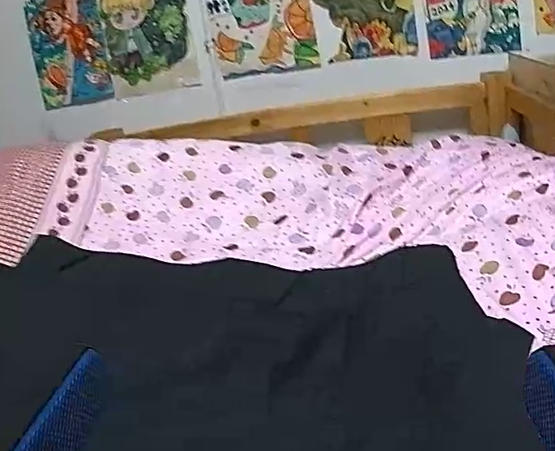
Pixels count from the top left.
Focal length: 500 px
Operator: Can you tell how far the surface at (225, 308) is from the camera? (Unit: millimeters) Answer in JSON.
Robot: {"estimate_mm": 311}
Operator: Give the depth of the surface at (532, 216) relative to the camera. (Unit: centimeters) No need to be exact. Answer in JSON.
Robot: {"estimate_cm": 49}
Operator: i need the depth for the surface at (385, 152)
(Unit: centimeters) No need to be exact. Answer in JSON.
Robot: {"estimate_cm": 74}
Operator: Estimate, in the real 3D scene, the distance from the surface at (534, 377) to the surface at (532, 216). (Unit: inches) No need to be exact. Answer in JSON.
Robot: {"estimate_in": 18}
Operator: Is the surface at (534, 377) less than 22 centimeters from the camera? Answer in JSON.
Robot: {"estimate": true}
